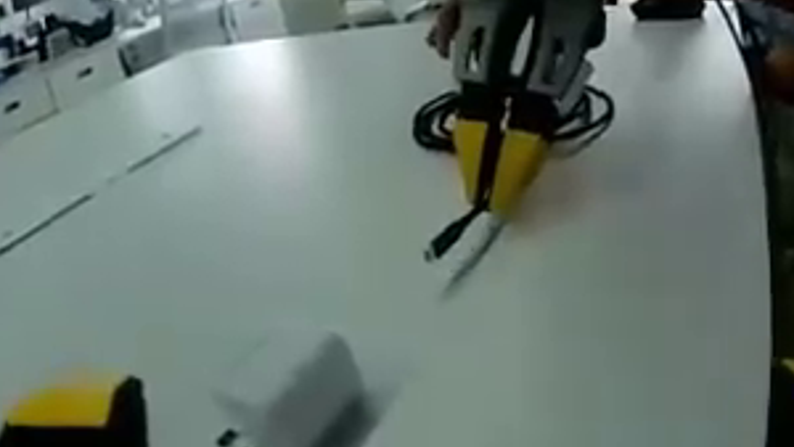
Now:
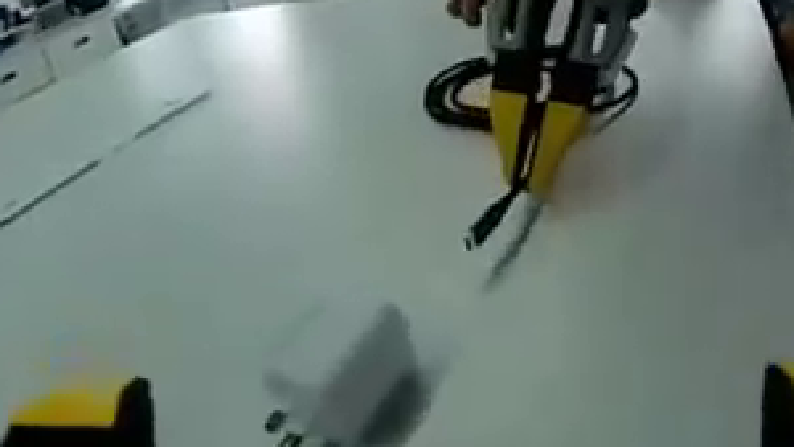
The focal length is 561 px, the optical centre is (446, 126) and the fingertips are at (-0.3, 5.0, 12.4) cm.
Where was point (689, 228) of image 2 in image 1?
[646, 253]
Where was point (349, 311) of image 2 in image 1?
[293, 341]
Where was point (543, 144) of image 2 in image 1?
[502, 168]
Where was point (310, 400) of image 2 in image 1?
[258, 421]
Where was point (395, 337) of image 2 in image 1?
[340, 365]
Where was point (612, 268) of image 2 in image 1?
[568, 288]
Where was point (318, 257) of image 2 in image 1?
[291, 287]
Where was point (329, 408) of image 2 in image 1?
[277, 429]
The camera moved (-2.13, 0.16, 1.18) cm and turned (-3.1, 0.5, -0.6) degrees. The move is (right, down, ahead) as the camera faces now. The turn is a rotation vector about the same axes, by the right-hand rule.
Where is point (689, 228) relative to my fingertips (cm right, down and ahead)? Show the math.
In image 1: (646, 253)
Lens distortion: too large to triangulate
Depth by eye ≈ 24.6 cm
Right of the camera ≈ 11.6 cm
Down from the camera ≈ 4.9 cm
Offset = (right, down, depth) − fingertips = (11.6, 4.9, 24.6) − (-0.3, 5.0, 12.4) = (11.9, -0.1, 12.2) cm
Between the fingers? no
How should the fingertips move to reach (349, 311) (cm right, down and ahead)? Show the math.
In image 1: (293, 341)
Lens distortion: too large to triangulate
Depth by eye ≈ 18.7 cm
Right of the camera ≈ -3.4 cm
Down from the camera ≈ 6.5 cm
Offset = (right, down, depth) − fingertips = (-3.4, 6.5, 18.7) − (-0.3, 5.0, 12.4) = (-3.1, 1.5, 6.3) cm
Between the fingers? no
